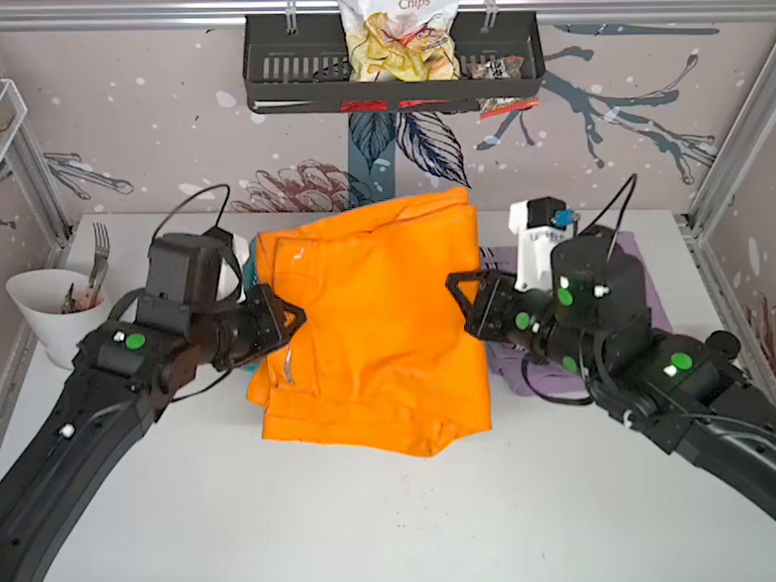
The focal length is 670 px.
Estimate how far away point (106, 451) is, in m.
0.505
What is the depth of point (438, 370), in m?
0.719
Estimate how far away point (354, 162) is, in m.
1.207
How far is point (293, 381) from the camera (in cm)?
72.7
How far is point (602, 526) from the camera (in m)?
0.854
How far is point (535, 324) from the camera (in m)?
0.612
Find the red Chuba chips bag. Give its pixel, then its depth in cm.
(401, 11), 85.4 cm
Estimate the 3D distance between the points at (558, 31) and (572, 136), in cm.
20.8
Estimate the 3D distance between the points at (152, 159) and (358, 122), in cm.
36.8
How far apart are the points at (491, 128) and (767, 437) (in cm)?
78.5
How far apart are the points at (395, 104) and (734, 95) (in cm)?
60.5
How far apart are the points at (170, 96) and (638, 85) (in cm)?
76.6
